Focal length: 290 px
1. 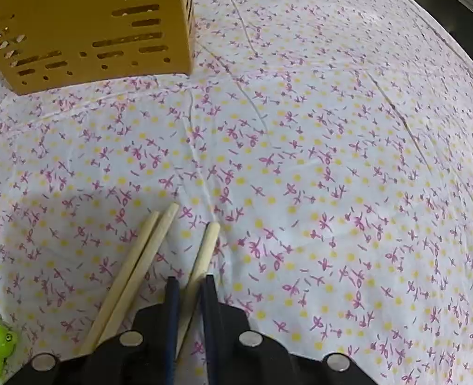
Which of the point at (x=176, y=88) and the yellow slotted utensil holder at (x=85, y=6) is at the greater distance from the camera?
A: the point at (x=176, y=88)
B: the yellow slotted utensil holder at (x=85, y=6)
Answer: A
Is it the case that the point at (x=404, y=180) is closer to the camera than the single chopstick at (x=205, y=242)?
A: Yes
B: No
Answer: B
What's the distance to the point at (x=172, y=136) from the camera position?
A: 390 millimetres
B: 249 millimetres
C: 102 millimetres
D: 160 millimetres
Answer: D
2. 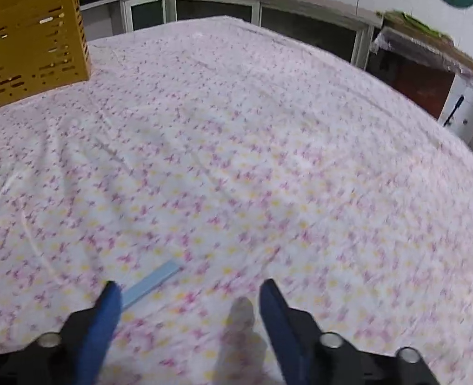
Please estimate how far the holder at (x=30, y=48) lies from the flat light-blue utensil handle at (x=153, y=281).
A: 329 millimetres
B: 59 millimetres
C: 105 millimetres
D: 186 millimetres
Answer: A
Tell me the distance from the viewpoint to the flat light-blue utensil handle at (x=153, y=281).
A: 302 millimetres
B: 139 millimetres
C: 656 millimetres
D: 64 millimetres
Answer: B
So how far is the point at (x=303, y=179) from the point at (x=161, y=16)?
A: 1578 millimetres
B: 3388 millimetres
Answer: A
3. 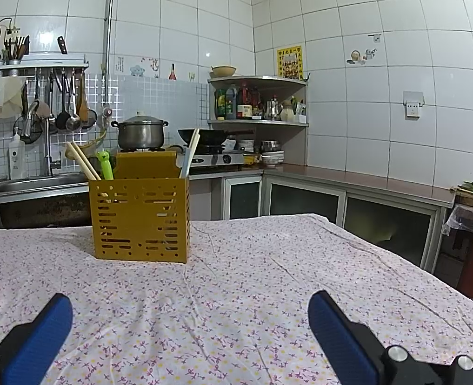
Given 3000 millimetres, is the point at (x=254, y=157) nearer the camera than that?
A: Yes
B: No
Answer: A
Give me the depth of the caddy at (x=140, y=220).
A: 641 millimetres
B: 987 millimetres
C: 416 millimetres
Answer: C
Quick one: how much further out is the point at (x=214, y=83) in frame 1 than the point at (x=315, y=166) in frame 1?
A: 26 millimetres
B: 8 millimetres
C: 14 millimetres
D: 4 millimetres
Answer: A
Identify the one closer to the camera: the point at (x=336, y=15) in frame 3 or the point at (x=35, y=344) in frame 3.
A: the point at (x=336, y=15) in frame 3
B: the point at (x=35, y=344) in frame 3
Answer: B
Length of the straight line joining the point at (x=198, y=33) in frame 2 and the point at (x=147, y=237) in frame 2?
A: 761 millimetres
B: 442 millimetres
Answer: B
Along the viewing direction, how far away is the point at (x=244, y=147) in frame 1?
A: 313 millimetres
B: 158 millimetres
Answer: B
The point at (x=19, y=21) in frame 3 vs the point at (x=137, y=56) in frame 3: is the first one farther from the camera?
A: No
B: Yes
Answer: A
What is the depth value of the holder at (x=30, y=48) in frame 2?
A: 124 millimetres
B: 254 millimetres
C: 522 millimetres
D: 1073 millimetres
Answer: B
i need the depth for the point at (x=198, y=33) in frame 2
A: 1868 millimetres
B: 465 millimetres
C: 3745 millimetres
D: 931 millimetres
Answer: B
